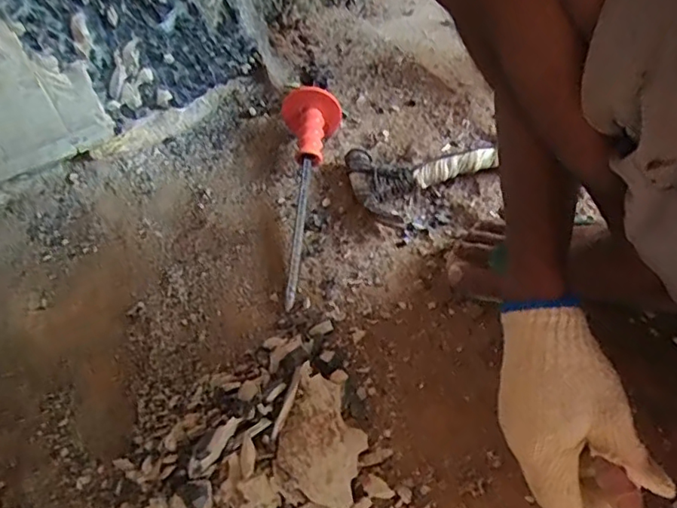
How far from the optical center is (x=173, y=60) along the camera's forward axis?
41.40 inches

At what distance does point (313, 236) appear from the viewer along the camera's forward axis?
2.218 ft

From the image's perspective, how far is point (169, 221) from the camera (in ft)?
2.22

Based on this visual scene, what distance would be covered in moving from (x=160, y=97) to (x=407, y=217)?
616 millimetres

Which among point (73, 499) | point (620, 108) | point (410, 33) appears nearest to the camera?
point (620, 108)

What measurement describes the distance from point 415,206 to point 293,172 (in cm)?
15.6

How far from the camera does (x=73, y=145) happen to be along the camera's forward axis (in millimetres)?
1021

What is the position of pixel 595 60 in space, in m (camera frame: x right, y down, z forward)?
(0.110, -0.083, 0.245)

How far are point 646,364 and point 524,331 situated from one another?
0.20 metres

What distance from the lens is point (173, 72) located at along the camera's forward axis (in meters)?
1.05

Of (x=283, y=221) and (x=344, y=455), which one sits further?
(x=283, y=221)

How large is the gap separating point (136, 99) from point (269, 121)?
42.6 cm

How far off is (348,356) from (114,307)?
0.895 ft

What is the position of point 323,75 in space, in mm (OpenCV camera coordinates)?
(-19, -233, 748)

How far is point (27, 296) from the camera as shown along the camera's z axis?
2.067ft

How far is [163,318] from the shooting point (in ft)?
2.04

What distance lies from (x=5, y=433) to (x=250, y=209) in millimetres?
340

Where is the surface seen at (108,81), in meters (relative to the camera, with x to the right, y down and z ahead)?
(-0.394, -0.295, 0.981)

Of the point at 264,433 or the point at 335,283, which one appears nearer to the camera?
the point at 264,433

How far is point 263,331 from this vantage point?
0.61 metres

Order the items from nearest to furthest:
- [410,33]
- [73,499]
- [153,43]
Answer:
[73,499] < [410,33] < [153,43]

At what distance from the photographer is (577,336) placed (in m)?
0.40
